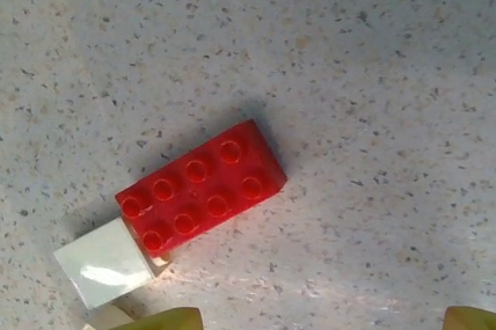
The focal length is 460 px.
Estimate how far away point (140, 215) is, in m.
0.19
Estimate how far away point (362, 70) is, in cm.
18.6
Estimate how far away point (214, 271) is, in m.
0.21
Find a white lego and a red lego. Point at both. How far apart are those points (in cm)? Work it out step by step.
White lego: at (103, 262), depth ≈ 19.8 cm
Red lego: at (227, 175), depth ≈ 18.0 cm
Difference in the image plane ≈ 7.0 cm
Depth difference = 19.8 - 18.0 = 1.8 cm
Distance = √(difference in the image plane² + depth difference²) = √(7.0² + 1.8²) = 7.2 cm
